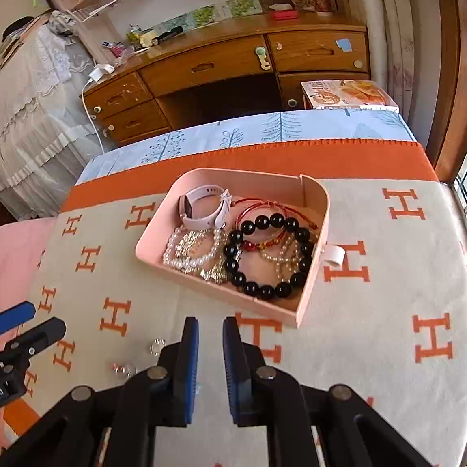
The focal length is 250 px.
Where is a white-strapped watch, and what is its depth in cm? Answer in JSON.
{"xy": [216, 220], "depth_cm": 26.2}
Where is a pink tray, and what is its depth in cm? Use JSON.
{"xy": [302, 193], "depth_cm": 24.0}
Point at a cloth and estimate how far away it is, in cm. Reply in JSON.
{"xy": [115, 305], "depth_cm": 29.5}
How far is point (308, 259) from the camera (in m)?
0.21
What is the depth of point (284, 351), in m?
0.20
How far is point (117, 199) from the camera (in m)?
0.39
